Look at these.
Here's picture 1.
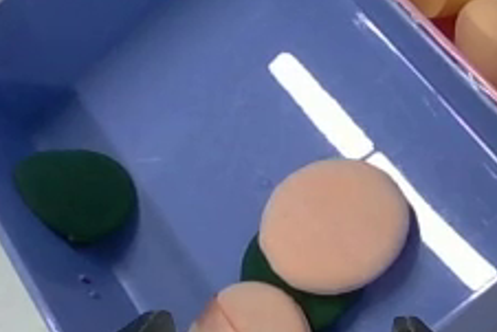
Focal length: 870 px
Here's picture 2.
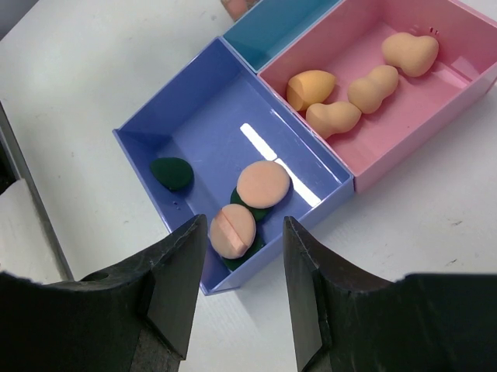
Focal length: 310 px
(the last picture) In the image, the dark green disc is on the left.
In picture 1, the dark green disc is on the left.
